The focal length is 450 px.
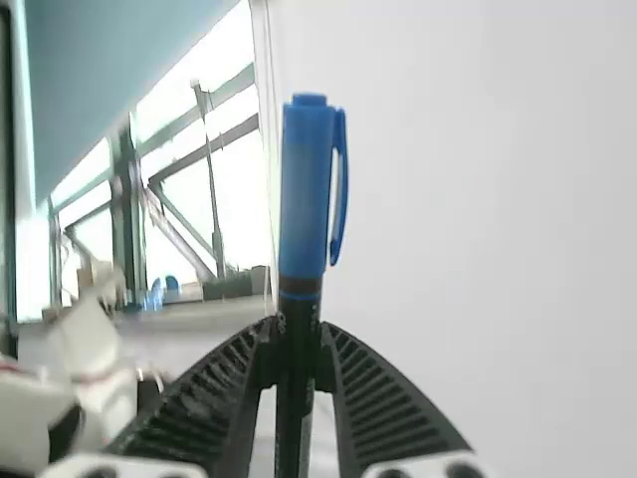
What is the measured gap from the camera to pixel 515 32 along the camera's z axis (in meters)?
0.49

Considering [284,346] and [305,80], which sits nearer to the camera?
[284,346]

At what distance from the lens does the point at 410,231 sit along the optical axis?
59.1 centimetres

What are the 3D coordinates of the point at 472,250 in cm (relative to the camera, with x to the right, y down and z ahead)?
(17.0, 1.3, 52.8)

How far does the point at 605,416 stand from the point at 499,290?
15.4cm

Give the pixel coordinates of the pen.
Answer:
[305,200]

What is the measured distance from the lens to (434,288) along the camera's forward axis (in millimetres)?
563

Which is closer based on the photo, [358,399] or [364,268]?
[358,399]

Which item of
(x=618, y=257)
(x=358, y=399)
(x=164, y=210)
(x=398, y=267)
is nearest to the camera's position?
(x=358, y=399)

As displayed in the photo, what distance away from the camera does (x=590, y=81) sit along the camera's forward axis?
0.44 metres

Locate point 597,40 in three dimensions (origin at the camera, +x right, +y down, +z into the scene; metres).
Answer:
(0.267, -0.197, 0.443)

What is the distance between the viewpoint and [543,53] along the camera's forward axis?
47.4 centimetres

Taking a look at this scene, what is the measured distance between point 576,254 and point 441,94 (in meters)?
0.25

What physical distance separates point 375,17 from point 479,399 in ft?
1.69

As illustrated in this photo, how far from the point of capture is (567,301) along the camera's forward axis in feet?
1.49

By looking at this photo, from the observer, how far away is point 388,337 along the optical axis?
61.5 centimetres

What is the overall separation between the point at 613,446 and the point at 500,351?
0.13 m

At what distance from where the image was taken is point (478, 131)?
1.722 ft
